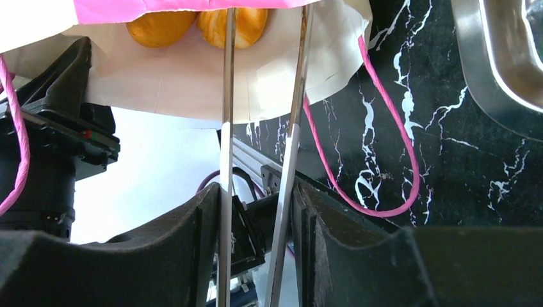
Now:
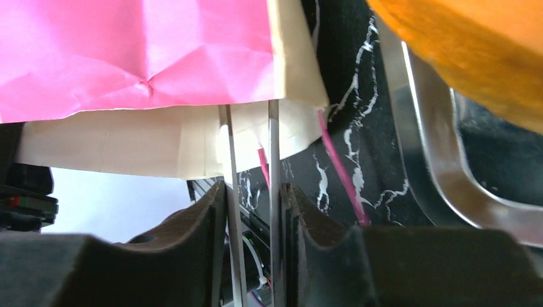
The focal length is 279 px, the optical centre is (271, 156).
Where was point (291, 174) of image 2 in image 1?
[333, 116]
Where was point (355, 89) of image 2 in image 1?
[406, 7]
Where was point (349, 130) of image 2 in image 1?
[399, 53]
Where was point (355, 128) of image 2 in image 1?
[405, 49]
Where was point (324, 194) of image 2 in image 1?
[369, 129]
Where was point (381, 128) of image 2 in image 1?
[435, 41]
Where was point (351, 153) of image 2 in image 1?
[401, 77]
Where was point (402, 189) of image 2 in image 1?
[457, 102]
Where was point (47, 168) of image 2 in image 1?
[110, 109]
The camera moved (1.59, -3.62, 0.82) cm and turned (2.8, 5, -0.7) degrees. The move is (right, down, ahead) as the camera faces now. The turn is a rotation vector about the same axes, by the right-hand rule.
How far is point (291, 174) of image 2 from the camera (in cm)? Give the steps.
Match in image 1: (333, 116)
Lens distortion: small
With the camera's turn undone = (333, 116) rotated by (-2.8, -5, 0.7) degrees = (308, 131)
Disparity in y = 131 - 174 = -43 px
Pixels from centre = 131 - 156 = -25 px
Depth = (focal length × move down - pixels from centre × move ahead) / disparity = (279 × (-3.62) - (-25) × 0.82) / (-43) = (-1009.98 - (-20.5)) / (-43) = -989.48 / (-43) = 23.0 cm
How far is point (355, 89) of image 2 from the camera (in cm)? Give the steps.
Match in image 1: (406, 7)
Lens distortion: small
With the camera's turn undone = (406, 7) rotated by (-2.8, -5, 0.7) degrees = (376, 31)
Disparity in y = 31 - 89 = -58 px
Pixels from centre = 31 - 156 = -125 px
Depth = (focal length × move down - pixels from centre × move ahead) / disparity = (279 × (-3.62) - (-125) × 0.82) / (-58) = (-1009.98 - (-102.5)) / (-58) = -907.48 / (-58) = 15.6 cm
